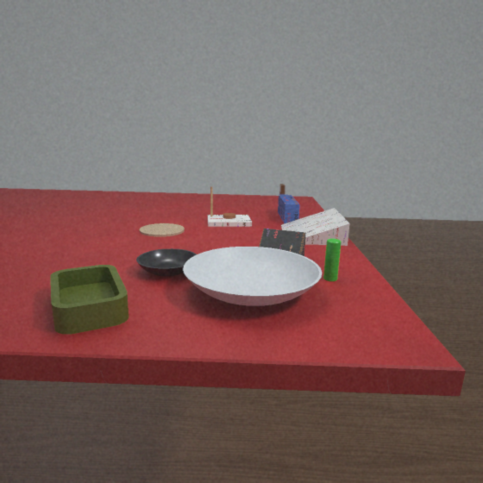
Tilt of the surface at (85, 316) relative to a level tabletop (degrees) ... 90°
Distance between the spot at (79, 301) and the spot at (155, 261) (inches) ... 5.8 inches
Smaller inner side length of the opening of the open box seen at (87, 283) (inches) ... 2.2 inches
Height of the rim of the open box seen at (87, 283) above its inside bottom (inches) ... 0.8 inches
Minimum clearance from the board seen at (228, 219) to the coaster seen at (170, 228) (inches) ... 2.1 inches
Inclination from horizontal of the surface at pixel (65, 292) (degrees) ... 1°
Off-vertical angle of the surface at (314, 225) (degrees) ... 70°
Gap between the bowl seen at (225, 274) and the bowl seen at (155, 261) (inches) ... 0.4 inches
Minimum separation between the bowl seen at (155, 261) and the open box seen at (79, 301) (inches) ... 1.5 inches
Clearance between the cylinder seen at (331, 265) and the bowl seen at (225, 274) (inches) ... 1.0 inches
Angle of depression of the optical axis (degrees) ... 17°
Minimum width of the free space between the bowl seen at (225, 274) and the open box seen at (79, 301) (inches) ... 2.7 inches
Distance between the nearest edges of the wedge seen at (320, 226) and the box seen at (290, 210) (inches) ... 0.3 inches
